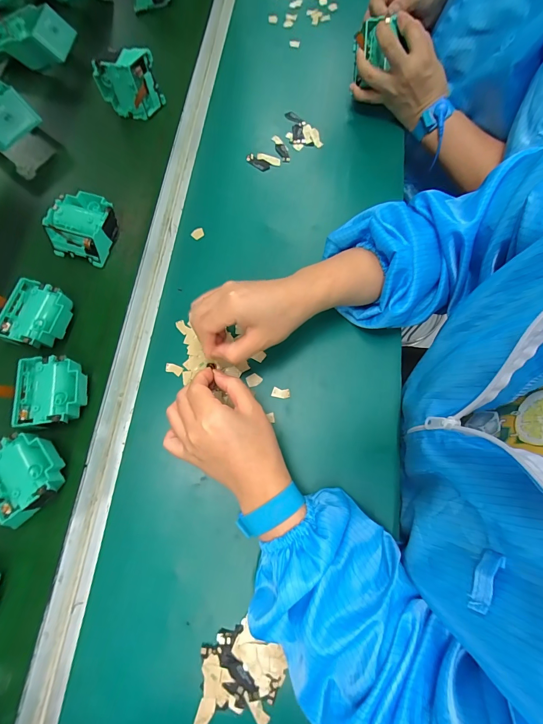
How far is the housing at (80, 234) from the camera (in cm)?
43.4
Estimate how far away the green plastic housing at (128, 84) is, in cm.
47.8
